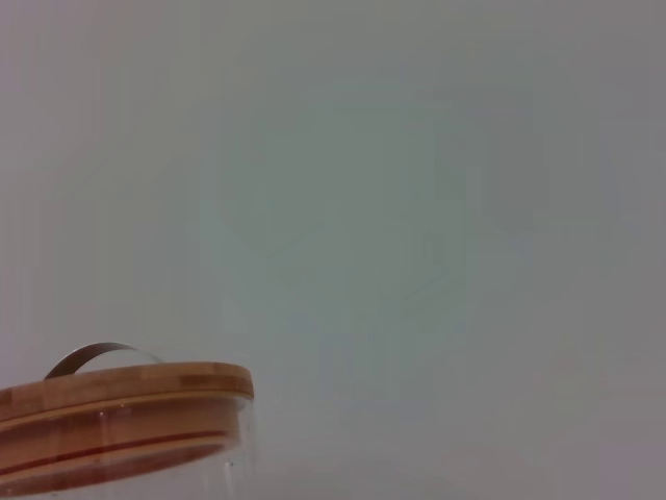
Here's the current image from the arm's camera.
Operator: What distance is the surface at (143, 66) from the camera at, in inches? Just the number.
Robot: 18.3
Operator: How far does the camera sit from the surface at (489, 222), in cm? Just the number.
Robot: 41.2
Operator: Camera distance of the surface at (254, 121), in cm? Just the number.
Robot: 44.7
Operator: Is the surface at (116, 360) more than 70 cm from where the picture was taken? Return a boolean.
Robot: false
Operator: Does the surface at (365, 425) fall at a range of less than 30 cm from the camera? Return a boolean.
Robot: false
